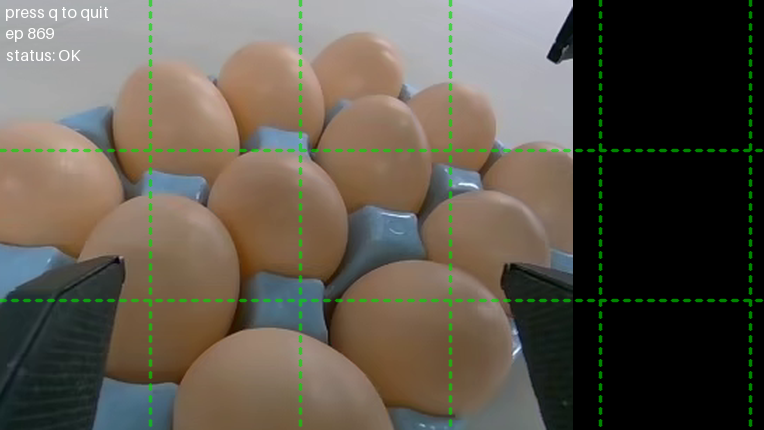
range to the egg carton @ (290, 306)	13.9 cm.
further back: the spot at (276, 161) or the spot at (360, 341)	The spot at (276, 161).
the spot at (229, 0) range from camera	36.3 cm.
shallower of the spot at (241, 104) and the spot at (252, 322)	The spot at (252, 322).
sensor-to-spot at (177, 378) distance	12.5 cm.
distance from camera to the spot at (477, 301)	13.6 cm.
